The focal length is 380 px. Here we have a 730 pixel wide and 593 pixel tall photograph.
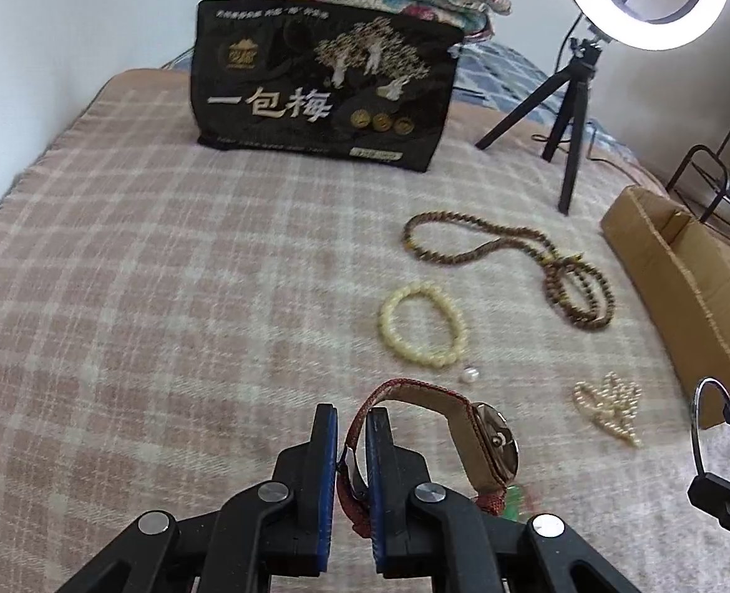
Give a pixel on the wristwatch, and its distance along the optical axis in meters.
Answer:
[472, 444], 0.122 meters

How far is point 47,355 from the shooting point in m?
0.173

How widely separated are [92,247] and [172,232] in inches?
2.52

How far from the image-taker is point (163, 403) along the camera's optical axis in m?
0.177

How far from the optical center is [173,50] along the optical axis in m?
0.583

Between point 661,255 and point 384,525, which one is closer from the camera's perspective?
point 384,525

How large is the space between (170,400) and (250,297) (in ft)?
0.265

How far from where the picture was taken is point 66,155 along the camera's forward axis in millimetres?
294

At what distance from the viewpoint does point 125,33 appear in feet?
1.288

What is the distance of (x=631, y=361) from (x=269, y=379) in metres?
0.281

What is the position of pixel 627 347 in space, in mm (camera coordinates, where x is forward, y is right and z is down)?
(269, 224, 39)

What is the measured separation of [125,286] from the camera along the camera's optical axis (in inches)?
8.47

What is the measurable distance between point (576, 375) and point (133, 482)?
282 millimetres

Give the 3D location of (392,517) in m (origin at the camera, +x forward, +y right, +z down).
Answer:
(0.069, 0.006, 0.045)

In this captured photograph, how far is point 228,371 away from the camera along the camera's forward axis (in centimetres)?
19.7

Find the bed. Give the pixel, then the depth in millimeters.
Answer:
(128,301), 209 millimeters

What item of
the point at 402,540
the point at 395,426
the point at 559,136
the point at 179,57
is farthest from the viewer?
the point at 179,57

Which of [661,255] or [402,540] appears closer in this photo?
[402,540]

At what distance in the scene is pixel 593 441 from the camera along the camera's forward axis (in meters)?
0.209
